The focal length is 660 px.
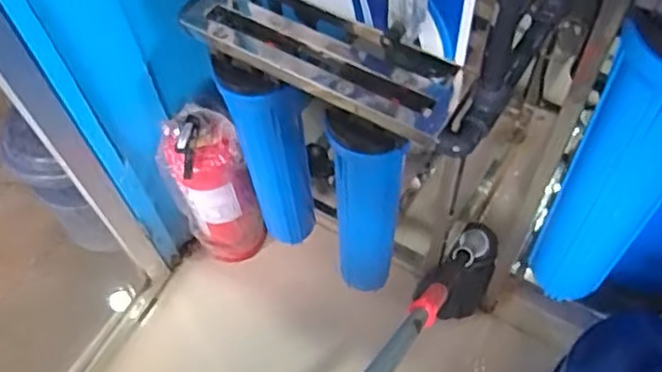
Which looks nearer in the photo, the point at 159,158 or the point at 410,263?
the point at 159,158

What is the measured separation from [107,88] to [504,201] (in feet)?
3.160

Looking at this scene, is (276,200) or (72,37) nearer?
(72,37)

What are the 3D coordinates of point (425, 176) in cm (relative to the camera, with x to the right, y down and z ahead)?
(22.0, -2.1, 153.3)

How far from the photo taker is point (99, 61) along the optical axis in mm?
1056

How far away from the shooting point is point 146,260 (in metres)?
1.364

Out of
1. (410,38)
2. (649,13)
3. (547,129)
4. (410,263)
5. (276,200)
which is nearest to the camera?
(649,13)

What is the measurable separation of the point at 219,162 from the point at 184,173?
63mm

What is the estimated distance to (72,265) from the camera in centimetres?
154.9

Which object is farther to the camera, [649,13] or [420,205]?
[420,205]

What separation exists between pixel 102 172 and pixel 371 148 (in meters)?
0.520

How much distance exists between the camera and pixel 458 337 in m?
1.403

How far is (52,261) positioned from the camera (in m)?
1.549

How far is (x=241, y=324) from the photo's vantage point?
155.4cm

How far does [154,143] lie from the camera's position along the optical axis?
1.209m

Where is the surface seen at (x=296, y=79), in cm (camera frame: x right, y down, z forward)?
(-4.6, -14.2, 87.9)

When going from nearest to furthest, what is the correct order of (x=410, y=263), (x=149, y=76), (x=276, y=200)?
(x=149, y=76) → (x=276, y=200) → (x=410, y=263)

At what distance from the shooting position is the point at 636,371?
964 mm

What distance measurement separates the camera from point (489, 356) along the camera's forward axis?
4.519ft

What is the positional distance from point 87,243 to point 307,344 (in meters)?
0.552

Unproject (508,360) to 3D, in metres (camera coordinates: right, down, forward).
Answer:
(0.370, 0.365, 1.366)

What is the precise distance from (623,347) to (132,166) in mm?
871

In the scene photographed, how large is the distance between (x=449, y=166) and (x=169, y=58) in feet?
2.303
